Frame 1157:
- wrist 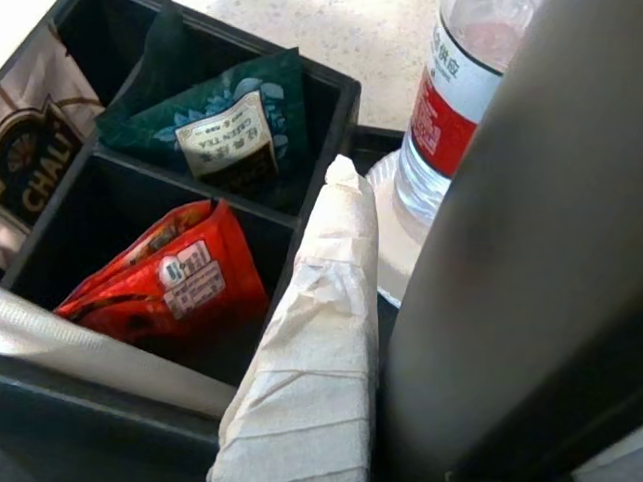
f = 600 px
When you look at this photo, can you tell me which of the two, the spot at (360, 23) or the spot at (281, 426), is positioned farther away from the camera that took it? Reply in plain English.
Ranking the spot at (360, 23) and the spot at (281, 426) by depth, the farther comes out as the spot at (360, 23).

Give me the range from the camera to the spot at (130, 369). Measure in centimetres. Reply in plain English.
The camera is separated from the spot at (130, 369) by 18.3 cm.

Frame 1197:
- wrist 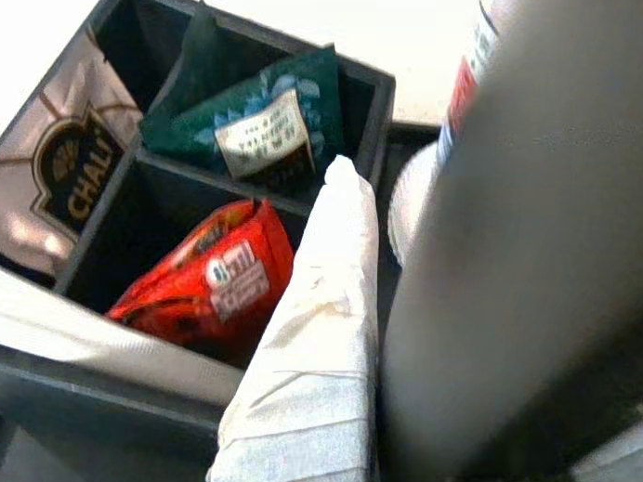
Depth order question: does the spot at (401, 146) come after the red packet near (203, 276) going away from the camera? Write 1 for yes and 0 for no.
1

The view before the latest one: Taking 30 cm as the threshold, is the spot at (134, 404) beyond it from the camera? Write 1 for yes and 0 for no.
0

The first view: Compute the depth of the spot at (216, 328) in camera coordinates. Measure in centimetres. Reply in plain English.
The depth of the spot at (216, 328) is 24.1 cm.

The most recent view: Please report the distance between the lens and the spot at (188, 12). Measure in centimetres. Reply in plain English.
The camera depth at the spot at (188, 12) is 24.4 cm.

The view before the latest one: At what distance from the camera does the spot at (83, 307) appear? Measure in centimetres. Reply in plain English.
From where the picture was taken, the spot at (83, 307) is about 19.7 cm away.

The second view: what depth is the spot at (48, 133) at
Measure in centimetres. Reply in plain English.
Seen from the camera, the spot at (48, 133) lies at a depth of 21.4 cm.

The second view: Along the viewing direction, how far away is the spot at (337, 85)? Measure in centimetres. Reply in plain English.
The depth of the spot at (337, 85) is 24.2 cm.

